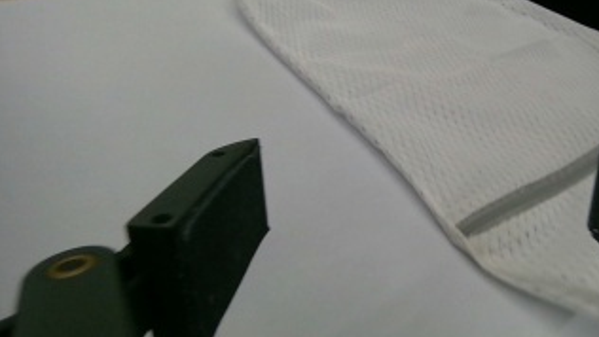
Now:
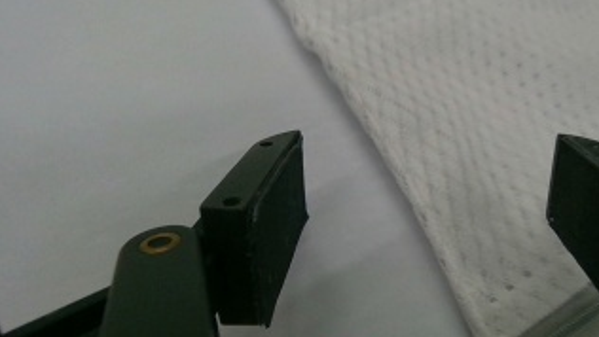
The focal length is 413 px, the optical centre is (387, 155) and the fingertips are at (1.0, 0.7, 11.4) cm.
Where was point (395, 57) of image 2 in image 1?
[385, 112]
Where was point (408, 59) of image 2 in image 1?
[392, 113]
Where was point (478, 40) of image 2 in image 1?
[428, 101]
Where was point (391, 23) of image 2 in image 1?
[380, 96]
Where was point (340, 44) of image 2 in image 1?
[355, 107]
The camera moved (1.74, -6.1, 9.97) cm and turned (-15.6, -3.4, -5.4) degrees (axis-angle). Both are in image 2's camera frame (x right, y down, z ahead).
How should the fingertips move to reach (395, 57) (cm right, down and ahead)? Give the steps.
Match in image 1: (385, 112)
Lens distortion: small
Corrected for the turn = (385, 112) rotated by (15.6, 3.4, 5.4) degrees = (420, -7)
Disparity in y = -7 − 57 = -64 px
Pixels from centre = -7 − 155 = -162 px
Depth = (focal length × move down − pixels from centre × move ahead) / disparity = (413 × (-6.1) − (-162) × 9.97) / (-64) = (-2519.3 − (-1615.14)) / (-64) = -904.16 / (-64) = 14.1 cm
Right of the camera = (x − centre x) × depth / focal length = (395 − 387) × 14.1 / 413 = 0.3 cm
Down from the camera = (y − centre y) × depth / focal length = (57 − 155) × 14.1 / 413 = -3.3 cm
From the fingertips = (right, down, depth) − fingertips = (0.3, -3.3, 14.1) − (1.0, 0.7, 11.4) = (-0.7, -4.0, 2.7) cm
Between the fingers? no
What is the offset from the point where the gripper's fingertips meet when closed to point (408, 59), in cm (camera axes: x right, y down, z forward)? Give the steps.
Match in image 1: (392, 113)
Lens distortion: small
Corrected for the turn = (392, 113) rotated by (15.6, 3.4, 5.4) degrees = (428, -5)
Disparity in y = -5 − 59 = -64 px
Pixels from centre = -5 − 155 = -160 px
Depth = (focal length × move down − pixels from centre × move ahead) / disparity = (413 × (-6.1) − (-160) × 9.97) / (-64) = (-2519.3 − (-1595.2)) / (-64) = -924.1 / (-64) = 14.4 cm
Right of the camera = (x − centre x) × depth / focal length = (408 − 387) × 14.4 / 413 = 0.7 cm
Down from the camera = (y − centre y) × depth / focal length = (59 − 155) × 14.4 / 413 = -3.3 cm
From the fingertips = (right, down, depth) − fingertips = (0.7, -3.3, 14.4) − (1.0, 0.7, 11.4) = (-0.3, -4.0, 3.0) cm
Between the fingers? no
